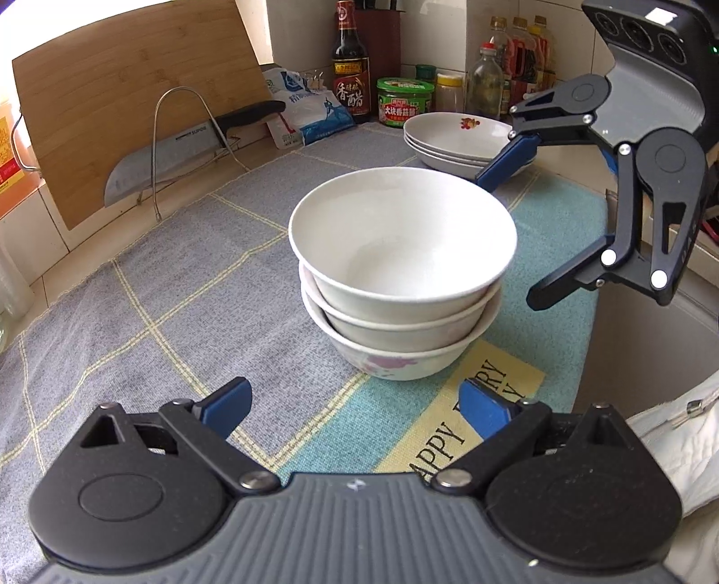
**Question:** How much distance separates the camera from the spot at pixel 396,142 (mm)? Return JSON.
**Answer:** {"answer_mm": 471}

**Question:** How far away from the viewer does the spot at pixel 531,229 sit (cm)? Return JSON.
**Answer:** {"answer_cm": 30.2}

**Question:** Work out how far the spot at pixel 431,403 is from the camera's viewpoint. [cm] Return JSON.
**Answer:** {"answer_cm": 18.6}

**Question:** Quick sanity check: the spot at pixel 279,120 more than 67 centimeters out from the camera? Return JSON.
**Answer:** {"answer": false}

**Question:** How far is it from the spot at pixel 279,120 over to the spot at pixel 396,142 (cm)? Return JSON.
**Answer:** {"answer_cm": 19.1}

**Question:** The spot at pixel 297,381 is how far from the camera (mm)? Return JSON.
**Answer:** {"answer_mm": 201}

